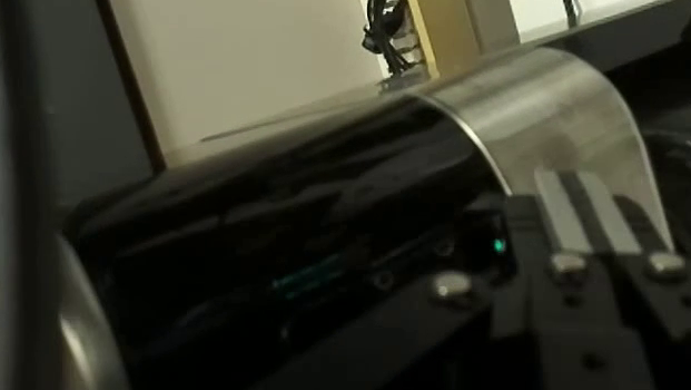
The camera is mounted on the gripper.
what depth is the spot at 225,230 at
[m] 0.152 metres
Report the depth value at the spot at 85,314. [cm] 13.8 centimetres
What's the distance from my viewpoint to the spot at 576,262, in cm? 12.7 centimetres
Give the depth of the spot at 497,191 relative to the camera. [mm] 172 millimetres
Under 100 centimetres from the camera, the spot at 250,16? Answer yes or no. yes
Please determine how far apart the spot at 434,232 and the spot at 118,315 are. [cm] 6.2 centimetres
